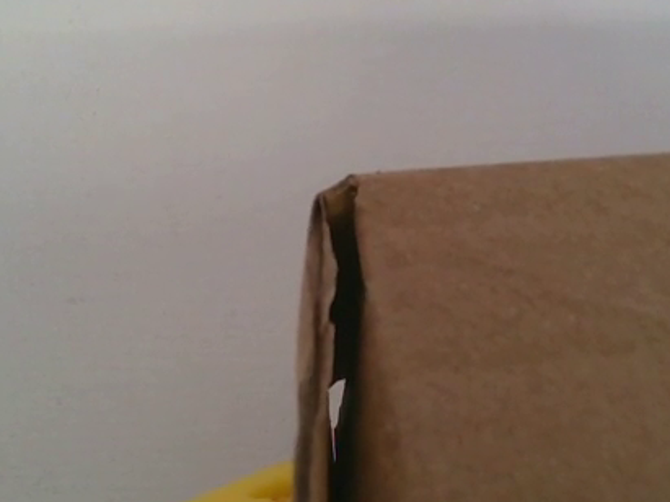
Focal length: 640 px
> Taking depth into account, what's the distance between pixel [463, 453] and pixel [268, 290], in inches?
around 4 inches
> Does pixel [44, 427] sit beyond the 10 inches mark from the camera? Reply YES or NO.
NO
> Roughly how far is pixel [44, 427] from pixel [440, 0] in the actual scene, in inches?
around 6 inches
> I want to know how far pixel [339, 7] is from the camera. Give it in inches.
around 7 inches
